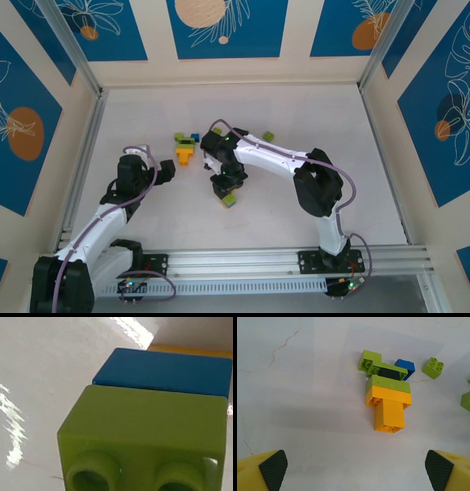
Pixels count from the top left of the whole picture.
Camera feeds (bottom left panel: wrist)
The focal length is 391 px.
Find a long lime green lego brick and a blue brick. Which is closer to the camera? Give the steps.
Long lime green lego brick: at (147, 476), depth ≈ 7.5 cm
Blue brick: at (166, 372), depth ≈ 9.8 cm
Depths: 7.5 < 9.8
Closer to the camera: long lime green lego brick
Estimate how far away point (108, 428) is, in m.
0.076
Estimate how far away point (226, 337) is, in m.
0.137
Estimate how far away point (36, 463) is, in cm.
19.7
